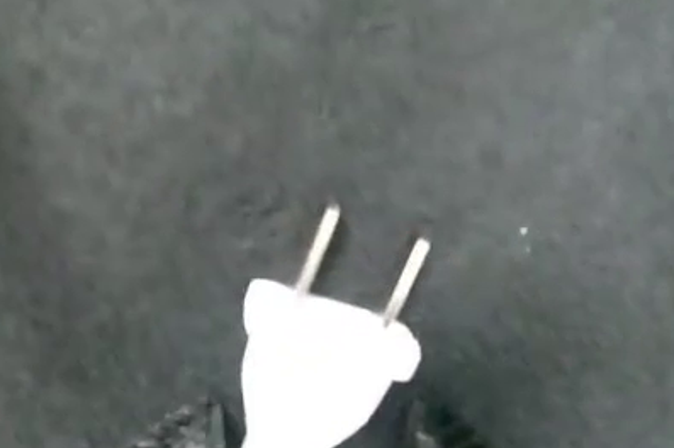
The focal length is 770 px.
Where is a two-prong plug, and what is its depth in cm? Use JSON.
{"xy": [320, 355], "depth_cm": 11.0}
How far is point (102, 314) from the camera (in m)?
0.110
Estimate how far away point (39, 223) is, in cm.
10.5
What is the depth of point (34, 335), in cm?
11.2
